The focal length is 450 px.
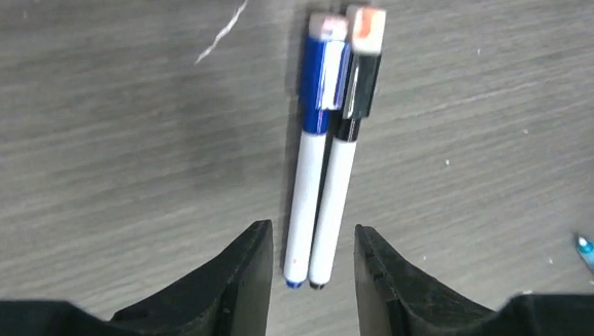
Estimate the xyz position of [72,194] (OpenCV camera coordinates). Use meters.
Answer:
(-0.074, 0.009, 0.149)

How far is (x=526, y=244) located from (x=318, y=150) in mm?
156

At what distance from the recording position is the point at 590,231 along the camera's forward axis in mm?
261

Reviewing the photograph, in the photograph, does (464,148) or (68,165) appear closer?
(68,165)

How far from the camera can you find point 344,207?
19.0 cm

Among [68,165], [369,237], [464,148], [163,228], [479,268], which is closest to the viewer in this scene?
[369,237]

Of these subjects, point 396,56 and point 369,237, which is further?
point 396,56

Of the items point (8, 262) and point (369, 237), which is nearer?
point (369, 237)

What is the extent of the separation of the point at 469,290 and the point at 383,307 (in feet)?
0.639

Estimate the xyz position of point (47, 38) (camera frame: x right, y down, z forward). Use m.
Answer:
(-0.070, -0.036, 0.128)

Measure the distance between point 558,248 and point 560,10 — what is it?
14.5 centimetres

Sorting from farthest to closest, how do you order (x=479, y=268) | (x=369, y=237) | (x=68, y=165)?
(x=479, y=268), (x=68, y=165), (x=369, y=237)

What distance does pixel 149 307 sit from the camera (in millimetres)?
78

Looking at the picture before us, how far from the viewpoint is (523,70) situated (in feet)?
0.622

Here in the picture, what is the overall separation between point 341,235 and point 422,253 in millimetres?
50

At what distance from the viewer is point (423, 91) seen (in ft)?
0.582

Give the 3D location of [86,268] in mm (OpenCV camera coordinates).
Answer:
(-75, 36, 162)

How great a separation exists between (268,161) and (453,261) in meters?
0.123

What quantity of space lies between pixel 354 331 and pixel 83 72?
0.568 feet

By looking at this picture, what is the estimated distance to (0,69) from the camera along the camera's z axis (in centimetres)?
12.8

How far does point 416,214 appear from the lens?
0.205 metres

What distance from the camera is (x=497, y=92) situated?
190 millimetres

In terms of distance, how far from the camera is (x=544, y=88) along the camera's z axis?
198 mm
